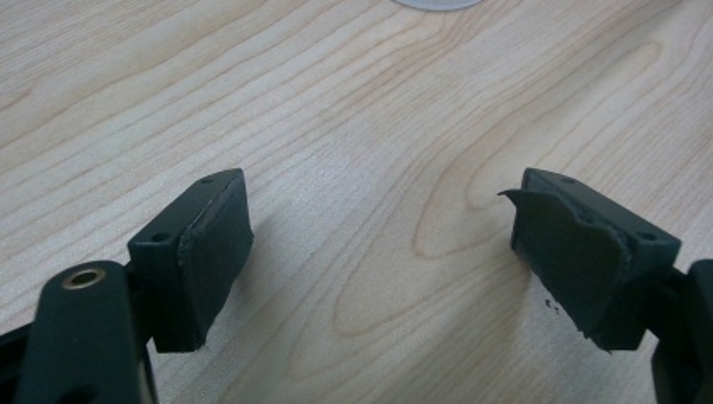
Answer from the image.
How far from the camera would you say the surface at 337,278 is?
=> Around 10.1 cm.
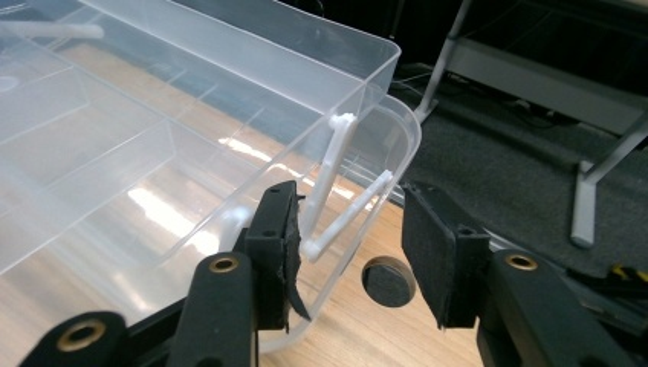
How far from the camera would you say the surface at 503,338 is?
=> Around 6.9 cm.
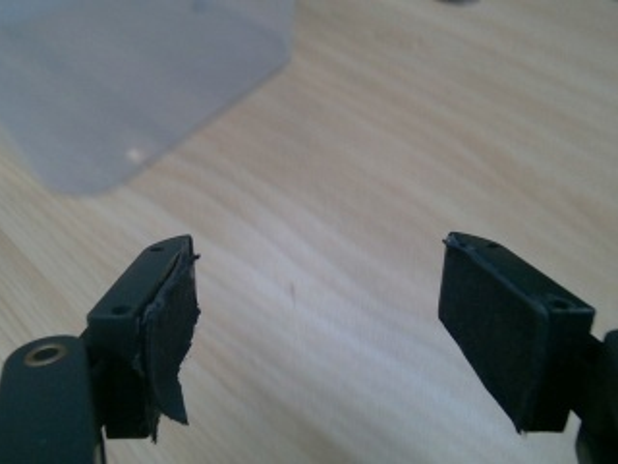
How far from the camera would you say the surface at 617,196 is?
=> Around 22.4 cm.
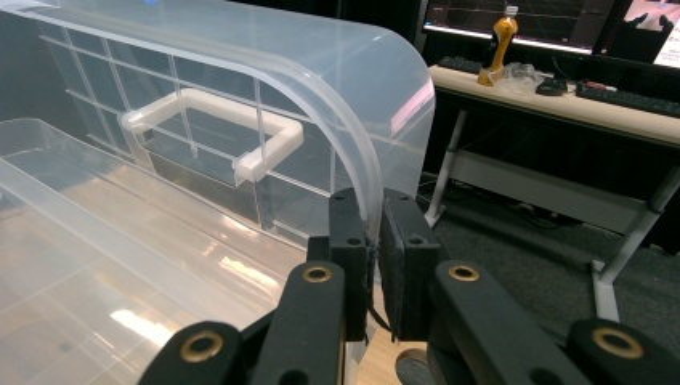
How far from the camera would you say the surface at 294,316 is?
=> Around 6.1 cm.
